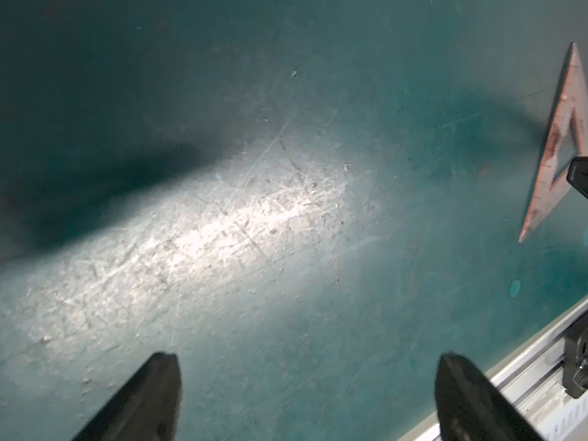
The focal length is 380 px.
the smoky set square seen at (563,110) from gripper fingertips: 23.2 cm
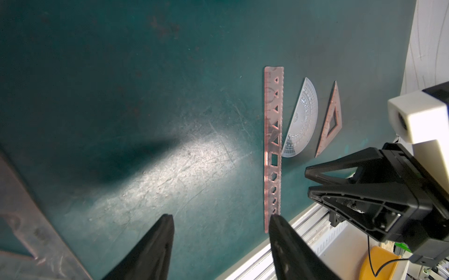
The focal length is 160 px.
the protractor from gripper fingertips: 18.6 cm
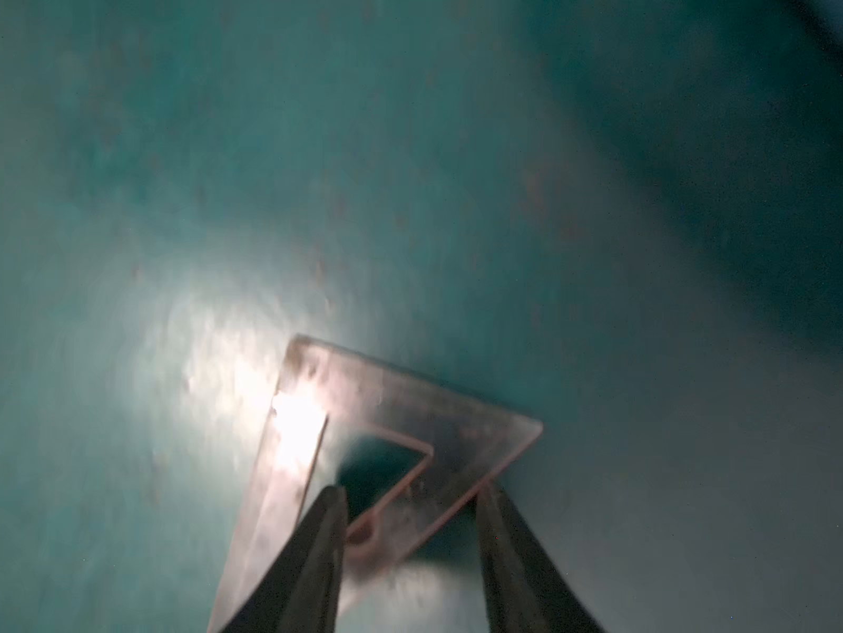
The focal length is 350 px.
the smoky set square seen at (405,406) from gripper fingertips: 2.6 cm
